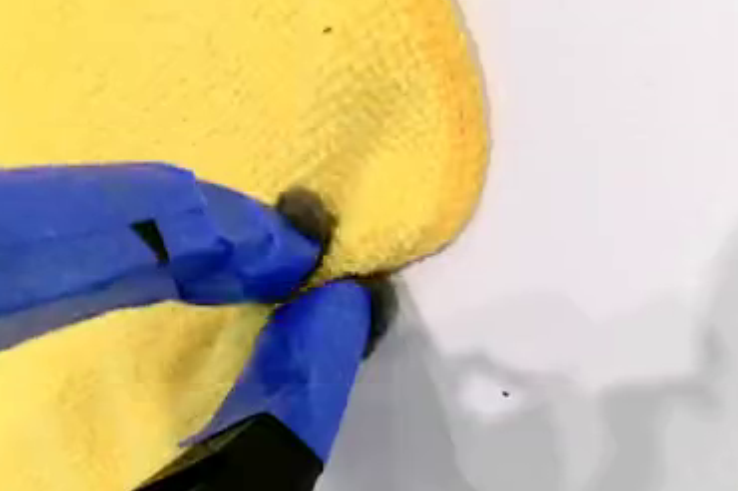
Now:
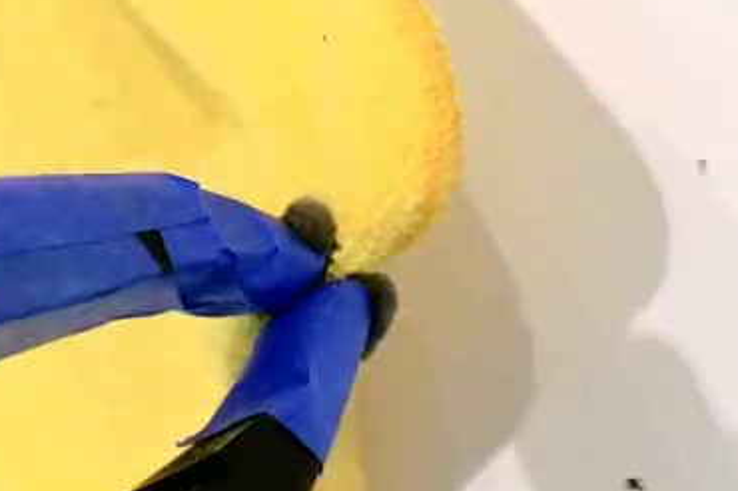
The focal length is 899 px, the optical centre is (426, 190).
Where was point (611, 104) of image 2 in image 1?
out of view
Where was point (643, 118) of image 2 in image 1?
out of view
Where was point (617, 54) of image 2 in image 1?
out of view
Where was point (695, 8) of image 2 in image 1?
out of view
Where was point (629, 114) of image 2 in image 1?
out of view
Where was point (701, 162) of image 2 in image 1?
out of view
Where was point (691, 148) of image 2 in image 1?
out of view
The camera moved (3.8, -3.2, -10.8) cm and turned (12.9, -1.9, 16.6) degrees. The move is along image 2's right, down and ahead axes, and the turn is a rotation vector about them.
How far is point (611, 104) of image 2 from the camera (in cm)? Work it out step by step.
Match in image 1: out of view, so can't triangulate
Depth ≈ 20.5 cm
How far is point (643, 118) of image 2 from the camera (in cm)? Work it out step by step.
Match in image 1: out of view, so can't triangulate
Depth ≈ 20.3 cm
